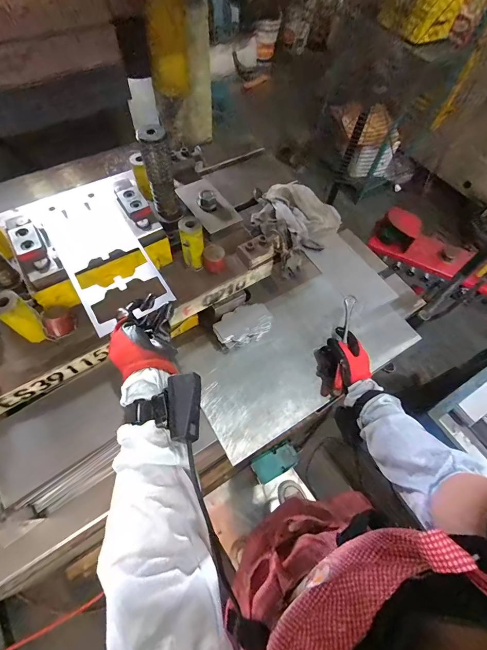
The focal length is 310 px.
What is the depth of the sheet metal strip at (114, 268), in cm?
51.0
